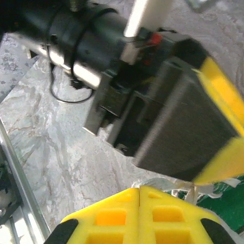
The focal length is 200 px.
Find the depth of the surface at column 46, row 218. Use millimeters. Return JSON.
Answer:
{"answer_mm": 315}
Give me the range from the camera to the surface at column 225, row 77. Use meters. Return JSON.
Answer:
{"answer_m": 0.151}
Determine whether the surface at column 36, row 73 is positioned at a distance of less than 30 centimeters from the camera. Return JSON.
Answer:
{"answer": false}
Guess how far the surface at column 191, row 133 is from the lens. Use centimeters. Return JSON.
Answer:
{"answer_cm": 9.1}
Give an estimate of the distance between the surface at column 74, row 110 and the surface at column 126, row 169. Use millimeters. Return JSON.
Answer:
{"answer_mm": 180}
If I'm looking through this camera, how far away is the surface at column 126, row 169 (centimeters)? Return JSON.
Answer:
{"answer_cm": 27.6}
